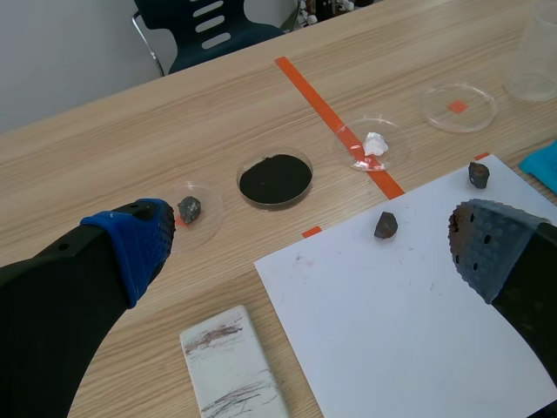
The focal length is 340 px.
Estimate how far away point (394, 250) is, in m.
0.334
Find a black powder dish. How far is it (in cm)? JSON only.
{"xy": [275, 178], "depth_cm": 40.2}
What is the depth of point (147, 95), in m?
0.540
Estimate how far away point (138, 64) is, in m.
1.218
